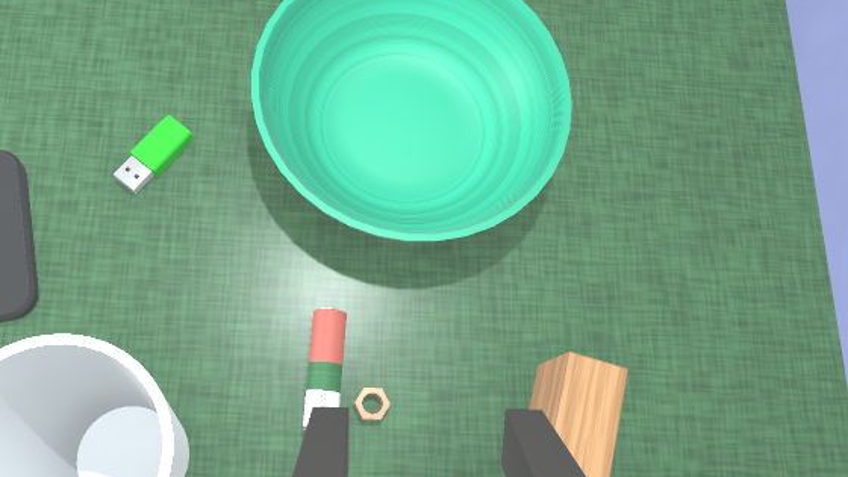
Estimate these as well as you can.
<question>Distance from the jaw tips to the bowl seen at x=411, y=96 along the approach axis (cm)? No need to be exact. Format: JSON</question>
<answer>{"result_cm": 21}</answer>
<question>How far is the fingertip position from the nut (cm)? No need to be exact. Format: JSON</question>
<answer>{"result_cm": 14}</answer>
<question>Is the block seen at x=583, y=409 located on the left relative to the gripper in this image? Format: JSON</question>
<answer>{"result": false}</answer>
<question>How far past the fingertips, in the pointing direction, is the block seen at x=583, y=409 (cm)? No need to be exact. Format: JSON</question>
<answer>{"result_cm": 10}</answer>
